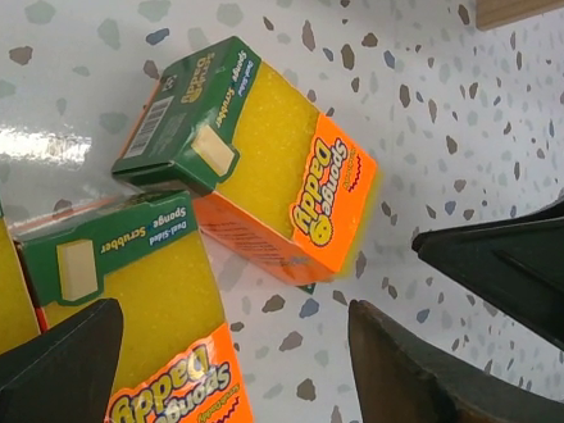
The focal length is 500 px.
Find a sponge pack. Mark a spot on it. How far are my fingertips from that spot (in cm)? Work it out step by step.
Where the fingertips would meet: pixel (233, 307), depth: about 14.8 cm
Sponge pack: pixel (285, 185), depth: about 24.5 cm
Ahead = object depth - fingertip depth = 24.5 - 14.8 = 9.7 cm
Right of the fingertips: about 2.0 cm
Down from the fingertips: about -4.4 cm
Total distance = sqrt(ahead^2 + right^2 + down^2) = sqrt(9.7^2 + 2.0^2 + (-4.4)^2) = 10.8 cm
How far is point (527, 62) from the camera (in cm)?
54.7
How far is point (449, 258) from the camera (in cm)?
25.5
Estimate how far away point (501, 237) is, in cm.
24.6
